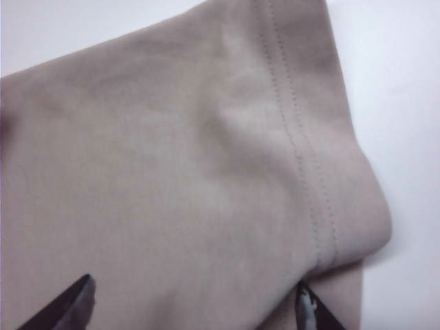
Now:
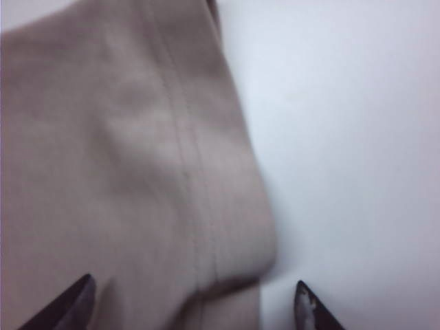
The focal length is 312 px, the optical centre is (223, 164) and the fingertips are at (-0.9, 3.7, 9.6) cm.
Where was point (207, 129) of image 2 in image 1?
[312, 118]
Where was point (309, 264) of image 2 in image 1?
[414, 248]
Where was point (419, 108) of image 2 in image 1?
out of view
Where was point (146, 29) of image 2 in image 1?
[262, 29]
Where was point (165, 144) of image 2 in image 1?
[274, 131]
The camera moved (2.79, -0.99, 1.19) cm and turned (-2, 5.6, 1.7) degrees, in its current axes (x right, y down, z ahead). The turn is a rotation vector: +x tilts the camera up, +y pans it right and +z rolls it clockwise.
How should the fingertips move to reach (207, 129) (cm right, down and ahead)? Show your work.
In image 1: (312, 118)
Lens distortion: small
Without the rotation = (312, 118) rotated by (2, -5.6, -1.7) degrees = (279, 106)
Shift in x = 279 - 207 = 72 px
Pixels from centre = 279 - 223 = 56 px
Depth = (focal length · move right - pixels from centre · move ahead) / shift = (312 · 2.79 - 56 · 1.19) / 72 = (870.48 - 66.64) / 72 = 803.84 / 72 = 11.2 cm
Right of the camera = (x - centre x) · depth / focal length = (207 - 223) · 11.2 / 312 = -0.6 cm
Down from the camera = (y - centre y) · depth / focal length = (129 - 164) · 11.2 / 312 = -1.3 cm
Offset = (right, down, depth) - fingertips = (-0.6, -1.3, 11.2) - (-0.9, 3.7, 9.6) = (0.3, -5.0, 1.6) cm
Between the fingers? no
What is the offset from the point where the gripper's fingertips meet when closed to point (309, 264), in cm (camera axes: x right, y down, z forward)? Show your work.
In image 1: (414, 248)
Lens distortion: small
Without the rotation = (414, 248) rotated by (2, -5.6, -1.7) degrees = (375, 227)
Shift in x = 375 - 309 = 66 px
Pixels from centre = 375 - 223 = 152 px
Depth = (focal length · move right - pixels from centre · move ahead) / shift = (312 · 2.79 - 152 · 1.19) / 66 = (870.48 - 180.88) / 66 = 689.6 / 66 = 10.4 cm
Right of the camera = (x - centre x) · depth / focal length = (309 - 223) · 10.4 / 312 = 2.9 cm
Down from the camera = (y - centre y) · depth / focal length = (264 - 164) · 10.4 / 312 = 3.3 cm
Offset = (right, down, depth) - fingertips = (2.9, 3.3, 10.4) - (-0.9, 3.7, 9.6) = (3.8, -0.4, 0.8) cm
Between the fingers? maybe
